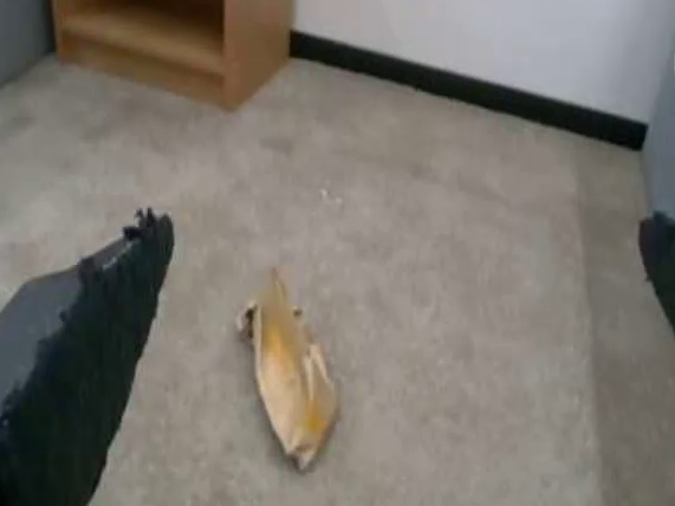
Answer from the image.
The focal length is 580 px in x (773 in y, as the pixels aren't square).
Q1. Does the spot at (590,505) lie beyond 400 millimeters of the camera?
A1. yep

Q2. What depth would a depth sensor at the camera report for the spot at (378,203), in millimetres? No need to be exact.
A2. approximately 951 millimeters

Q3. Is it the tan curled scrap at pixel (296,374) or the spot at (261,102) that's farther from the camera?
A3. the spot at (261,102)

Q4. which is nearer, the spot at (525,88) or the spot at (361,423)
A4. the spot at (361,423)

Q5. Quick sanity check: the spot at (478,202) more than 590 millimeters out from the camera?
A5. yep

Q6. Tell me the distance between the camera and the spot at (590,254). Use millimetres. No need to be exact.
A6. approximately 907 millimeters

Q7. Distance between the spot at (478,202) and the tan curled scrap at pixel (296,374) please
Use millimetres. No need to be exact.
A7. approximately 505 millimeters

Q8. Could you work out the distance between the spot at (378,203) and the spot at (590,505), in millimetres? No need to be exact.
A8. approximately 489 millimeters

